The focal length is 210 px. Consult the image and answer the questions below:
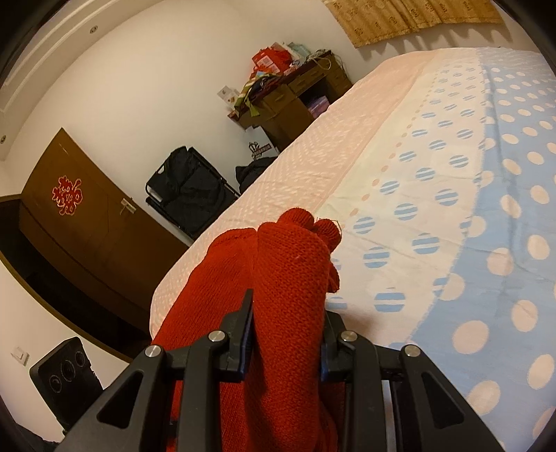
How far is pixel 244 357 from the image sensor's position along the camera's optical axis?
0.069 meters

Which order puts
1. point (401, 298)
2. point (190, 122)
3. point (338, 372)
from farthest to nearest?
1. point (190, 122)
2. point (401, 298)
3. point (338, 372)

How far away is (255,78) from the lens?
1467 mm

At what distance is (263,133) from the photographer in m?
1.842

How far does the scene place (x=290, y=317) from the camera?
0.261 ft

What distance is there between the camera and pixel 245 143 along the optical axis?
6.627 feet

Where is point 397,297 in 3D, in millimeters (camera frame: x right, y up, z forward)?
(112, -66, 171)

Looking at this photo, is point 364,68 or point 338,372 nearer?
point 338,372

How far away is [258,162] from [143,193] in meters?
1.091

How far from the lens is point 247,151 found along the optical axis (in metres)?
2.049

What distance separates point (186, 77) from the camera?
1556mm

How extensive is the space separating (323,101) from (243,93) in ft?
2.368

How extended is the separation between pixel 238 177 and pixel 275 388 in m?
2.025

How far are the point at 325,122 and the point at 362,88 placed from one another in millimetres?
265

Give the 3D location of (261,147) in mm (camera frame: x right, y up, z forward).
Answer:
(-160, 745, 1947)

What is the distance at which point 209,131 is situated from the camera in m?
1.812

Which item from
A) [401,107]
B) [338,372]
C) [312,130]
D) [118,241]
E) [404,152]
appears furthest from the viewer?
[118,241]

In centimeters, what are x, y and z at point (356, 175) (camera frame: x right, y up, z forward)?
(12.9, 8.6, 33.4)

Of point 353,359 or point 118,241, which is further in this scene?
point 118,241

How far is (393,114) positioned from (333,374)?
1.648 ft

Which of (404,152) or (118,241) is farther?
(118,241)

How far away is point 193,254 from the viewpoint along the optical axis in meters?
0.564

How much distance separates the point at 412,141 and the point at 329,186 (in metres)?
0.174
